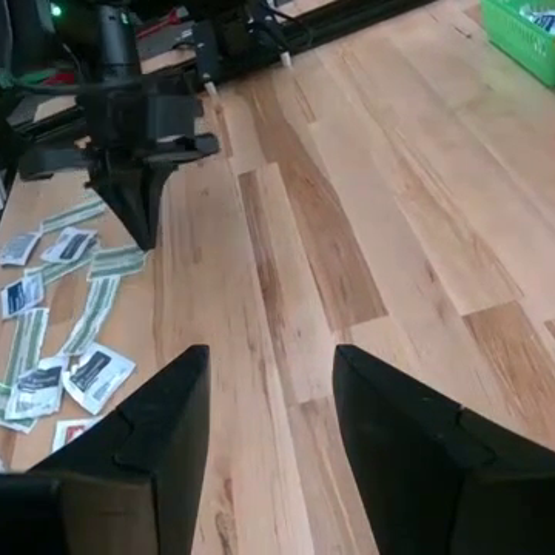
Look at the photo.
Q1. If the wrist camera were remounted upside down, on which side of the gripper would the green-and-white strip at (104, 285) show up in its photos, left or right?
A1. right

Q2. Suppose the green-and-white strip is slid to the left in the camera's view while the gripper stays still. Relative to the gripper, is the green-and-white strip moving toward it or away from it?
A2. away from it

